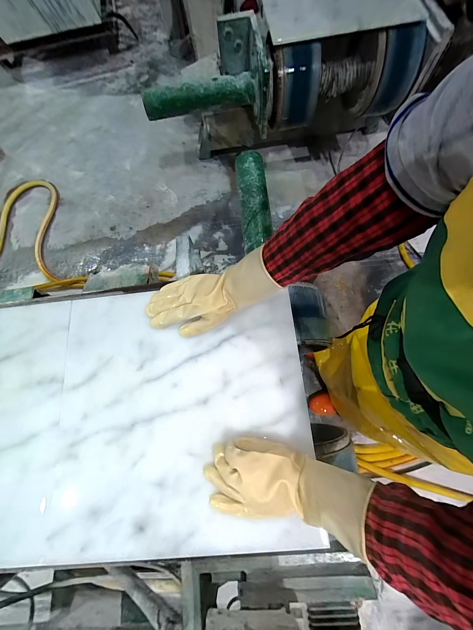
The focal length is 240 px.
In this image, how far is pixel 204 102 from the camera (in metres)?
0.886

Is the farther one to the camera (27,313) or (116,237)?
(116,237)

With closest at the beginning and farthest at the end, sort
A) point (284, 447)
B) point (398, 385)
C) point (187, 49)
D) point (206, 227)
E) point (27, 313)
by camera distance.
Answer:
point (398, 385) < point (284, 447) < point (27, 313) < point (206, 227) < point (187, 49)

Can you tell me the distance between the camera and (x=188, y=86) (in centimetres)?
84.4

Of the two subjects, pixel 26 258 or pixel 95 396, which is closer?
pixel 95 396

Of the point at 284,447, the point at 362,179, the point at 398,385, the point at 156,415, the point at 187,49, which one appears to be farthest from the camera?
the point at 187,49

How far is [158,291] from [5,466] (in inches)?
16.22

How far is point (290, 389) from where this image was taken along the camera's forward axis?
43.4cm

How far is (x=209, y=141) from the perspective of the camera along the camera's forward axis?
57.79 inches

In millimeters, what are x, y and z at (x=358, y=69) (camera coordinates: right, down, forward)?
(421, -852, 837)

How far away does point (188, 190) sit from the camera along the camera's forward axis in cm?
155.6

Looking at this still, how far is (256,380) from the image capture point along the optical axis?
0.443 m

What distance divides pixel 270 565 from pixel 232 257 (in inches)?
49.26

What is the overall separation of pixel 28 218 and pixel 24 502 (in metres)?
1.698

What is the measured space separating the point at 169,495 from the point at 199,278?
0.384m

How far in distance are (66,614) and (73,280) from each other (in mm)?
1309

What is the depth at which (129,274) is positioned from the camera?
0.994 meters

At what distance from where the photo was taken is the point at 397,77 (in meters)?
0.803

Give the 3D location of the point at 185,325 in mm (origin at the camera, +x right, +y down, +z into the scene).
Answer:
(-100, 20, 471)

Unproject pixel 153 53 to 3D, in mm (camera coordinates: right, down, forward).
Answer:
(-657, -2077, 1918)

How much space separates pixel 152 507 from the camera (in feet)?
1.314

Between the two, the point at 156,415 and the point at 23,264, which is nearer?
the point at 156,415

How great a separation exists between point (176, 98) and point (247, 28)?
1.169ft
